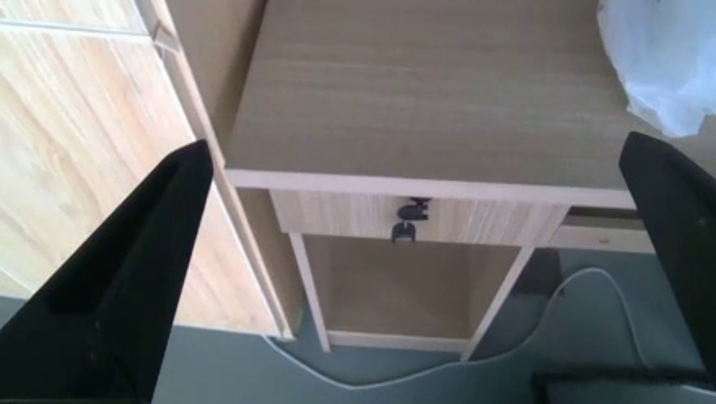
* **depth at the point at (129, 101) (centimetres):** 46
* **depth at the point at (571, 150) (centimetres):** 47
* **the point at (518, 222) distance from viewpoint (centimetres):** 54
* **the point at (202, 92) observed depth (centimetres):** 48
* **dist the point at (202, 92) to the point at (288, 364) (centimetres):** 73
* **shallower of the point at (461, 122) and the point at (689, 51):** point at (689, 51)
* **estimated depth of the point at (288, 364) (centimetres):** 108
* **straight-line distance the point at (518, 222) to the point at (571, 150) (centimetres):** 10
